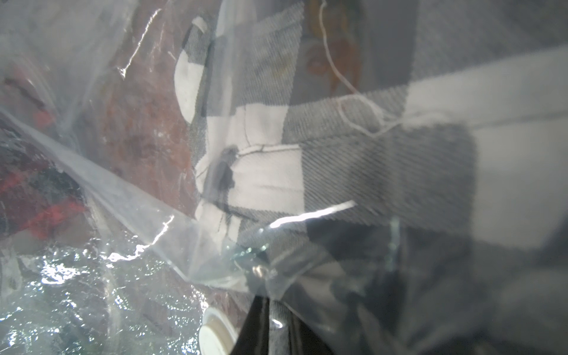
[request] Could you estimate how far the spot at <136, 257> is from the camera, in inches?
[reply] The camera is 8.5 inches from the spot at <136, 257>.
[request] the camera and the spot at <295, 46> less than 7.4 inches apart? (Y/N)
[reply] Y
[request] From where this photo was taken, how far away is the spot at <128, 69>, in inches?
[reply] 8.0 inches from the camera.
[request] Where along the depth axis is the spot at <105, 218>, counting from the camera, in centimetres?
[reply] 23.9 centimetres.
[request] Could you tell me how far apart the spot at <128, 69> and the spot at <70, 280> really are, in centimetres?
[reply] Looks like 25.4 centimetres.
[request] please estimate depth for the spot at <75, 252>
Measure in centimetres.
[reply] Looks like 25.0 centimetres.
